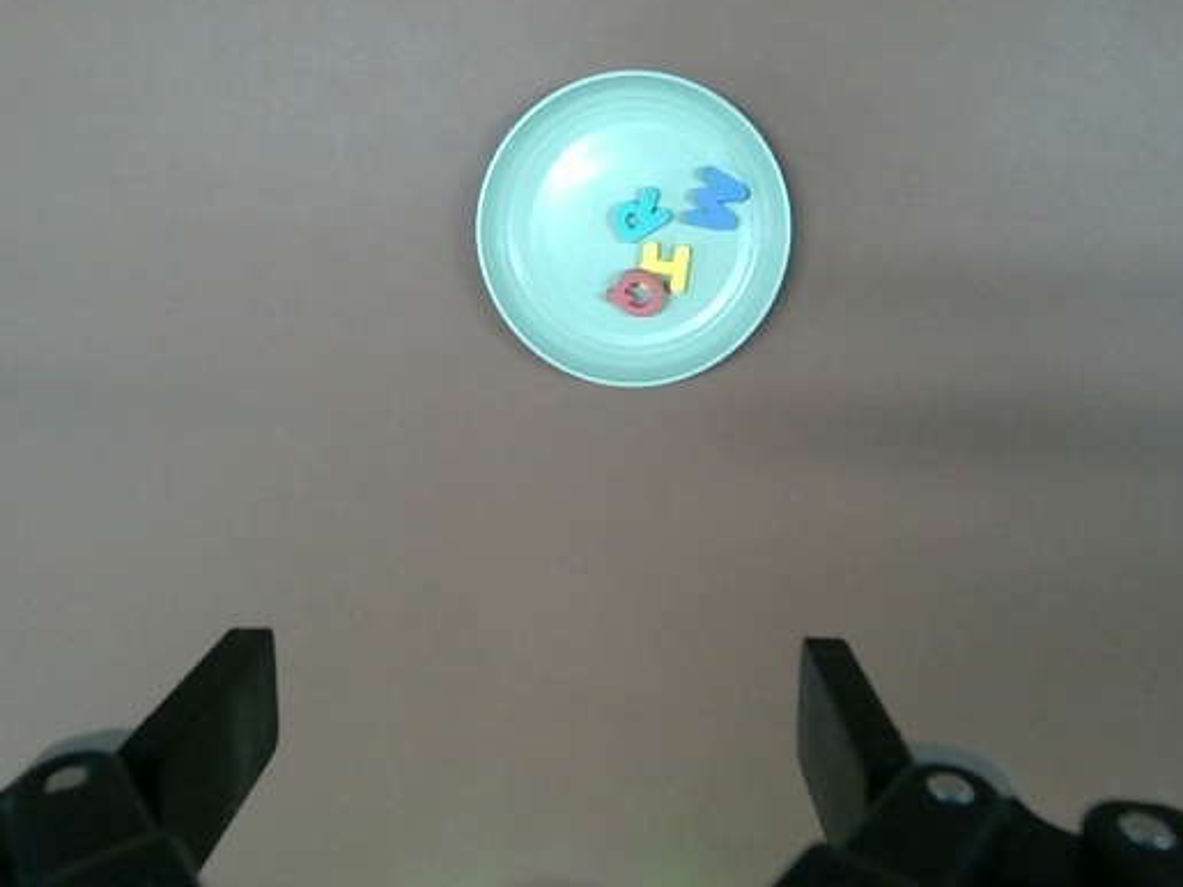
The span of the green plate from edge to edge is 20.0 cm.
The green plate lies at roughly 58.8 cm from the camera.
